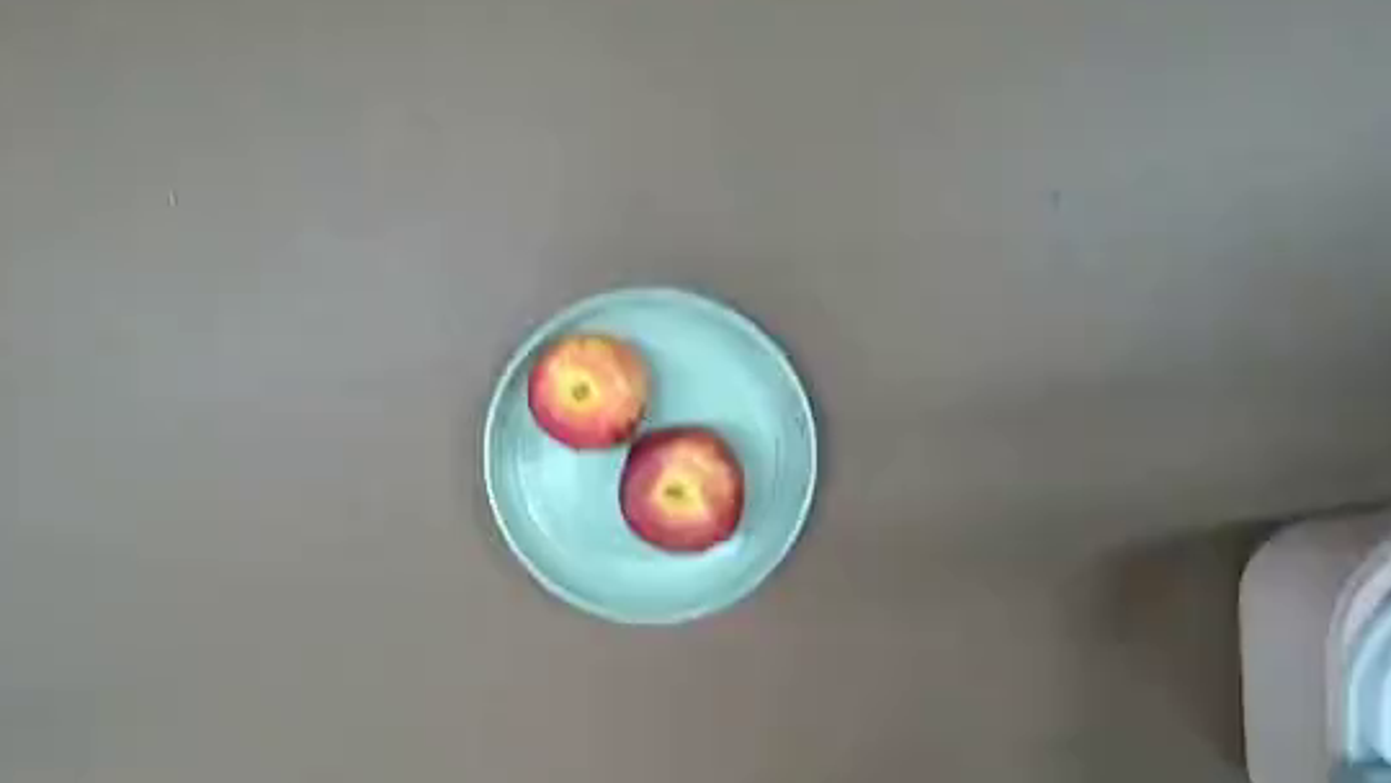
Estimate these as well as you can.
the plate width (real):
19.9cm
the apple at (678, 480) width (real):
6.8cm
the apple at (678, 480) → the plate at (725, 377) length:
8.7cm
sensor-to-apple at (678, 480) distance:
55.5cm
